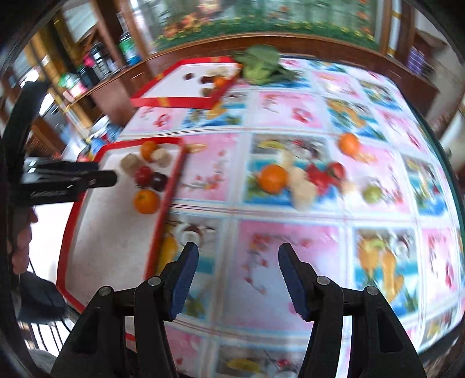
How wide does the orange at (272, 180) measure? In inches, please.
Approx. 1.4 in.
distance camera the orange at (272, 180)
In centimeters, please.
Approx. 20.6 cm.
